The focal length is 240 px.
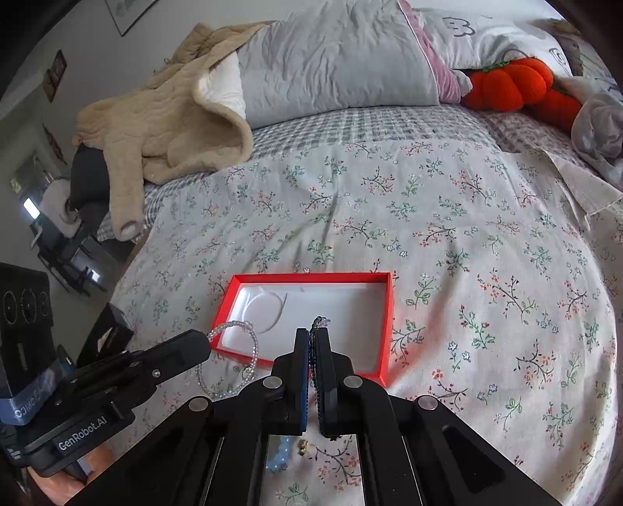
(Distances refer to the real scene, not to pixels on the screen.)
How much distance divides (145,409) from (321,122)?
726 millimetres

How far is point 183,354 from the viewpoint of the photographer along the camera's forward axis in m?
0.118

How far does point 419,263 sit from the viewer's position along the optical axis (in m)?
0.259

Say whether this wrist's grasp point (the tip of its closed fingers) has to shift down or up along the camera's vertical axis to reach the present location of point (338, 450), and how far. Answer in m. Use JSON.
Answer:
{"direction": "down", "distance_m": 0.124}

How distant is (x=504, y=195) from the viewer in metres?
0.277

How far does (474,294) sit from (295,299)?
0.632ft

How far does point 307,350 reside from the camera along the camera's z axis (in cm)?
10.1

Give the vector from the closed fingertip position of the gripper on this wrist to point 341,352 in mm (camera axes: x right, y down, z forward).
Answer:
(23, 30, 66)

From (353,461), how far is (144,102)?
4.011 feet

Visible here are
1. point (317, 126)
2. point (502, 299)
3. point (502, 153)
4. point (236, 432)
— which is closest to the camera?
point (236, 432)

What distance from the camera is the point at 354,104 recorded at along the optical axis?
0.540m

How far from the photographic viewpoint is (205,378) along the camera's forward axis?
0.264 metres

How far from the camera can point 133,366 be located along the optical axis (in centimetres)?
9.4

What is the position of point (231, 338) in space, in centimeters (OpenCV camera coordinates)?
(-8.8, 7.0, 24.5)

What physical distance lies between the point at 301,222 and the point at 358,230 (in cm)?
10.6

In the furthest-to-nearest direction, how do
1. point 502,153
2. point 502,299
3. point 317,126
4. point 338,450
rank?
1. point 317,126
2. point 502,153
3. point 502,299
4. point 338,450

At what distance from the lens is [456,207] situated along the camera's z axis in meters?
0.303

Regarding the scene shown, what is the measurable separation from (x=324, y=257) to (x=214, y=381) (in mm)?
210

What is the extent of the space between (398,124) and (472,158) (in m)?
0.193

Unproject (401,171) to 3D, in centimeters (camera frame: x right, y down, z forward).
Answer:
(14.8, -17.0, 35.3)

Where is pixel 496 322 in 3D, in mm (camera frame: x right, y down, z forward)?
(190, 50, 191)

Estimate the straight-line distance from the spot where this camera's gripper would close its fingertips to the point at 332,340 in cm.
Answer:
8.2

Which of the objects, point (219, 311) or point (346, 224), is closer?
point (219, 311)

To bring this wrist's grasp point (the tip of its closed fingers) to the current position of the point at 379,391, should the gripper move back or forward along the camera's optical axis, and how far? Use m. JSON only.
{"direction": "back", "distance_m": 0.058}

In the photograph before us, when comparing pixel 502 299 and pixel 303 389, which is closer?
pixel 303 389

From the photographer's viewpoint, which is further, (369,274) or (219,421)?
(369,274)

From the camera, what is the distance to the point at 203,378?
265 millimetres
